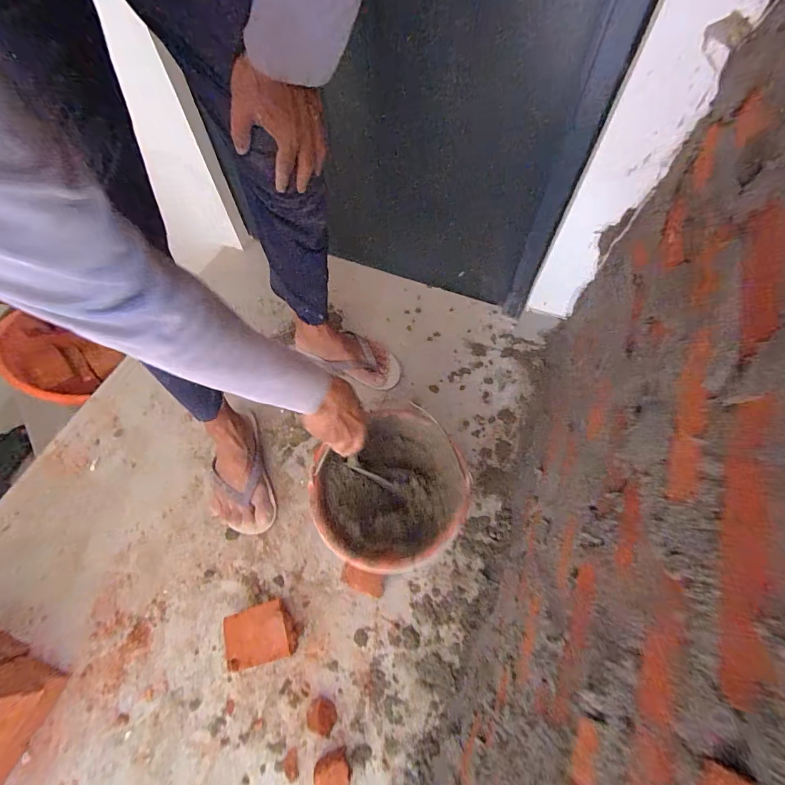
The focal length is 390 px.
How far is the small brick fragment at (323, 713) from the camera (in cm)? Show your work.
Opposite edges: (323, 695), (323, 737)
Actual size ~ 6.0 cm
Size in the image = 737 - 695 = 42 px
Depth = focal length * actual size / size in the image = 390 * 6.0 / 42 = 55.7 cm
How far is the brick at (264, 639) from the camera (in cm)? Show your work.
Opposite edges: (223, 643), (295, 624)
Actual size ~ 11.7 cm
Size in the image = sqrt((295 - 223)**2 + (643 - 624)**2) = 74 px
Depth = focal length * actual size / size in the image = 390 * 11.7 / 74 = 61.7 cm
